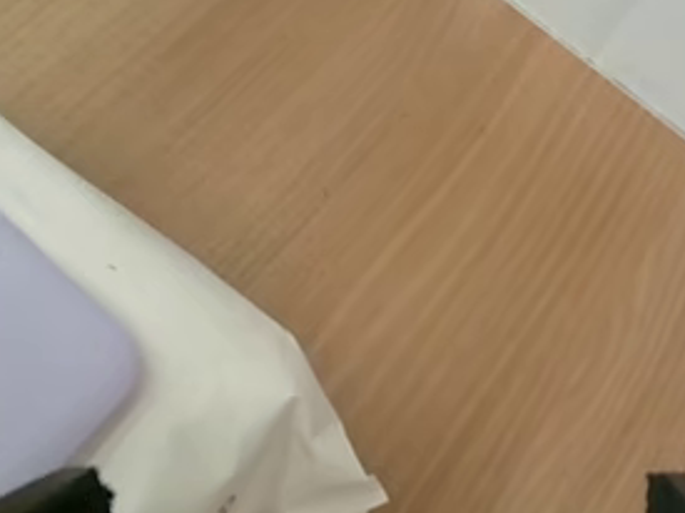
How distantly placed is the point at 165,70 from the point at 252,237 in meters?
0.068

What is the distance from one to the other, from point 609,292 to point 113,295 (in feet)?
0.613

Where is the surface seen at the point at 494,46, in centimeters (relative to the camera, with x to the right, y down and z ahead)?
(6.1, -8.4, 38.2)

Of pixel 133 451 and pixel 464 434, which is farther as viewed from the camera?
pixel 464 434

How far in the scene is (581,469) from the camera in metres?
0.319

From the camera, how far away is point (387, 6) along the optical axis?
0.376 meters

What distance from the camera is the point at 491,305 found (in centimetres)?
33.7

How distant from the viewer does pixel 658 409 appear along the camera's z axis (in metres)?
0.335

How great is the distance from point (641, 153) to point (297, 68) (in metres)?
0.140

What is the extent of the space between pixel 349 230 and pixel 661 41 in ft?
0.486

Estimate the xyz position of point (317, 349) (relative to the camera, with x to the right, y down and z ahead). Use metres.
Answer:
(-0.007, 0.030, 0.316)

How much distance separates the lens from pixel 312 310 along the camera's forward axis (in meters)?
0.321

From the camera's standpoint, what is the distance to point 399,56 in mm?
369

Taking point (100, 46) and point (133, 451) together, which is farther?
point (100, 46)

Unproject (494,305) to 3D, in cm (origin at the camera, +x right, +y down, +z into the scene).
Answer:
(5.4, 1.7, 33.7)

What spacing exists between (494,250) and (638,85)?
0.341 feet

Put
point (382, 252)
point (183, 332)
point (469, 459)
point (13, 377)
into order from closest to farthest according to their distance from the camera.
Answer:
point (13, 377) → point (183, 332) → point (469, 459) → point (382, 252)

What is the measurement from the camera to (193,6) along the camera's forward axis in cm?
35.7

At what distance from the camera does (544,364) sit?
0.332 metres

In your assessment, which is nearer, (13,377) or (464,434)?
(13,377)

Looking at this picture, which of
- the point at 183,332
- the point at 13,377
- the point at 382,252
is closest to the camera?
the point at 13,377

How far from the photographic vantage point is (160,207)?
0.324 meters
